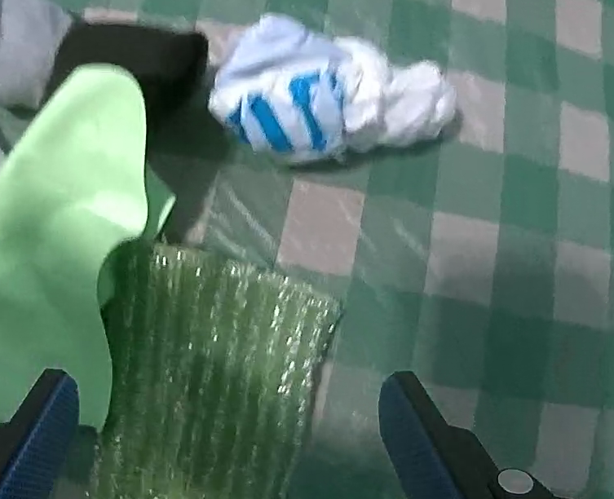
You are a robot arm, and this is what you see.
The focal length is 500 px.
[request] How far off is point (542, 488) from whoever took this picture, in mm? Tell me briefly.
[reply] The distance from the camera to point (542, 488) is 73 mm.
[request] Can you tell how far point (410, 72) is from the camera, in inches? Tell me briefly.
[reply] Point (410, 72) appears at a camera distance of 7.1 in.
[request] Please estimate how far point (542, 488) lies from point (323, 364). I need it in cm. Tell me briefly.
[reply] The actual distance between point (542, 488) and point (323, 364) is close to 11.6 cm.
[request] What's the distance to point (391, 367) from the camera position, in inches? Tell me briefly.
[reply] Looking through the camera, point (391, 367) is about 7.3 in away.
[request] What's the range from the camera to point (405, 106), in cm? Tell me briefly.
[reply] The camera sees point (405, 106) at a depth of 17.8 cm.
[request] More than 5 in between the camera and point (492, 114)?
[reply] yes
